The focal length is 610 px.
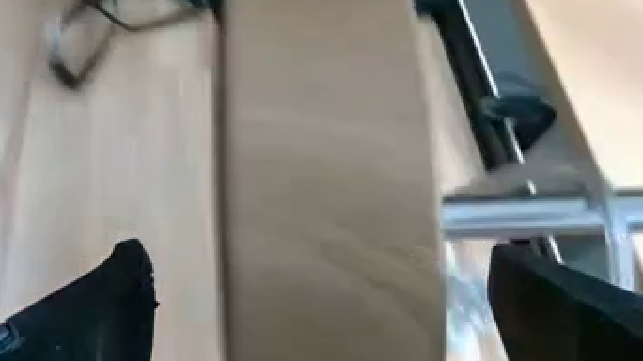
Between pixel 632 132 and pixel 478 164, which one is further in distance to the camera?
pixel 632 132

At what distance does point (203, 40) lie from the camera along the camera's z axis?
490 mm

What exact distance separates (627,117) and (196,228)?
49.8cm

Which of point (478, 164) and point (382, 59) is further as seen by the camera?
point (478, 164)

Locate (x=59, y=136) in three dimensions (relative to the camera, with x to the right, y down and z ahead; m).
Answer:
(-0.178, -0.030, 0.398)

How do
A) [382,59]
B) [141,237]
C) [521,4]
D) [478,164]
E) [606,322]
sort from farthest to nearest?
[521,4] → [478,164] → [141,237] → [382,59] → [606,322]

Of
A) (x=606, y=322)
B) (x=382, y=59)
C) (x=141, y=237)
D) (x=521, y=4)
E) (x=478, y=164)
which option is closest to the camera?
(x=606, y=322)

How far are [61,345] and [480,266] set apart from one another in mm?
424

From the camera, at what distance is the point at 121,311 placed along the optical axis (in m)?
0.083

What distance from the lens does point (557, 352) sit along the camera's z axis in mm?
89

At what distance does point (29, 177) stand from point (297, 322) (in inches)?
13.32

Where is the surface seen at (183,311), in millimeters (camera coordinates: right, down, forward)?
(-84, 79, 365)

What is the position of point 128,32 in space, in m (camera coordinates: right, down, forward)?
(-0.153, -0.117, 0.466)

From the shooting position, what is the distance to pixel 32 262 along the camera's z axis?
1.141 ft

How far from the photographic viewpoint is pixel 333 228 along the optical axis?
9.2 cm

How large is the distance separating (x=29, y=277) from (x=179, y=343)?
0.314 ft

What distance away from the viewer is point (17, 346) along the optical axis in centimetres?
6.5

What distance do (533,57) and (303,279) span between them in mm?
678

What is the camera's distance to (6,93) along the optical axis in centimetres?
40.1

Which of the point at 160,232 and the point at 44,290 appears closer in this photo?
the point at 44,290

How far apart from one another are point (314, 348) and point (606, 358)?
0.039 m

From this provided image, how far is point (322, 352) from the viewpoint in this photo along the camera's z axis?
92mm

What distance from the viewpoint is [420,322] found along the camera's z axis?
9.4cm
